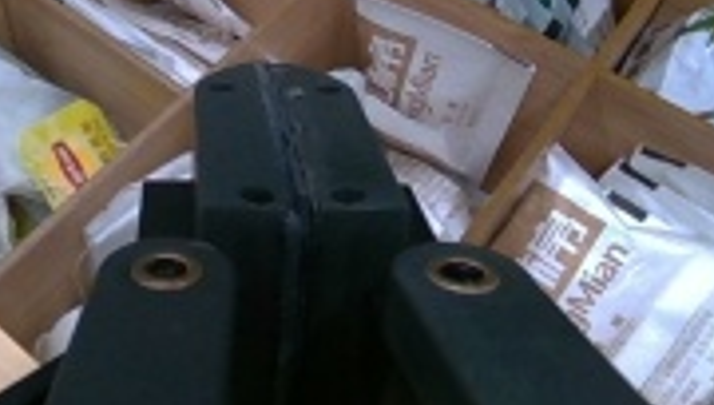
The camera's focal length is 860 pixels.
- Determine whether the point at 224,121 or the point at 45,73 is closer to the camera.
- The point at 224,121
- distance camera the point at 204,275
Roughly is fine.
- 73 mm
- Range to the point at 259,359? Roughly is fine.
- 88 mm
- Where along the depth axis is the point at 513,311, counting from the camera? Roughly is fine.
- 74 mm
